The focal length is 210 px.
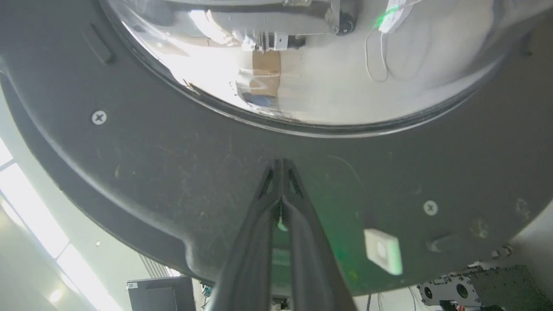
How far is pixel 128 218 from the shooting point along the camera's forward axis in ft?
0.373
